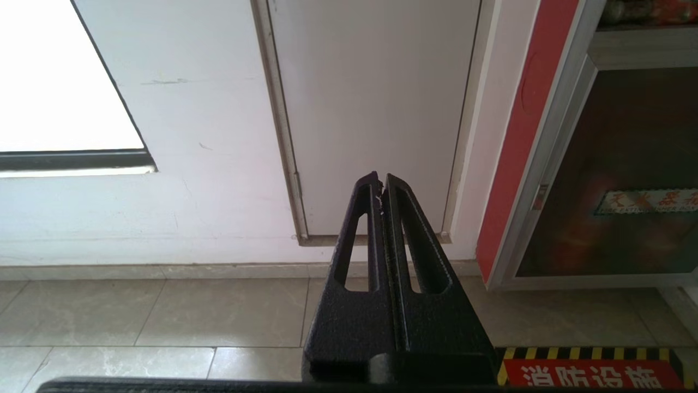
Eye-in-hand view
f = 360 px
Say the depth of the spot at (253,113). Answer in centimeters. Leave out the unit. 99.0
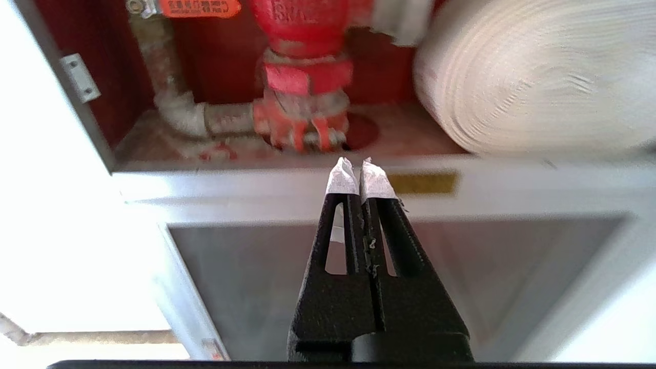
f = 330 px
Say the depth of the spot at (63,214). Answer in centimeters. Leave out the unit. 65.9
